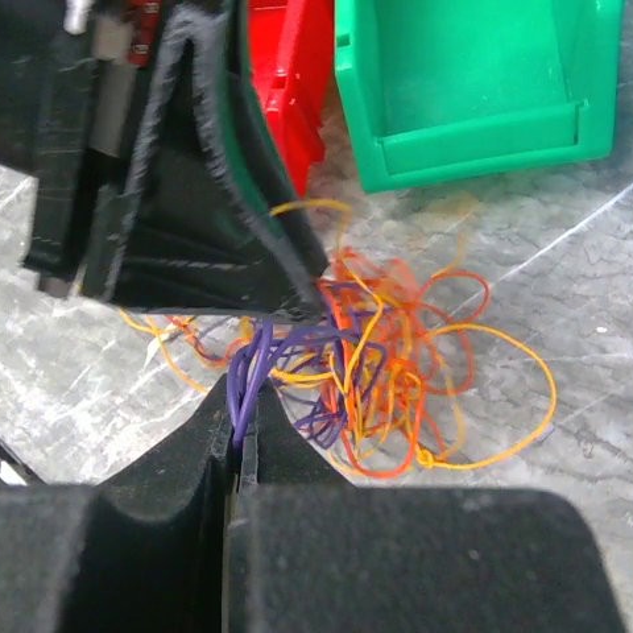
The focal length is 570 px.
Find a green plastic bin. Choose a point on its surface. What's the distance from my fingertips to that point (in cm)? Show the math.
Where the fingertips would meet: at (245, 386), depth: about 14.9 cm
Green plastic bin: at (476, 79), depth: about 33.1 cm
Forward = object depth - fingertip depth = 33.1 - 14.9 = 18.2 cm
Right of the fingertips: about 12.7 cm
Down from the fingertips: about -15.5 cm
Straight-line distance = sqrt(forward^2 + right^2 + down^2) = sqrt(18.2^2 + 12.7^2 + (-15.5)^2) = 27.1 cm
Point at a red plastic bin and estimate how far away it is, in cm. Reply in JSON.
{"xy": [301, 65], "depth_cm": 29.9}
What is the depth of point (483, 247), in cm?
30.9
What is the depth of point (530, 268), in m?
0.30
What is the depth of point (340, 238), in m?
0.34
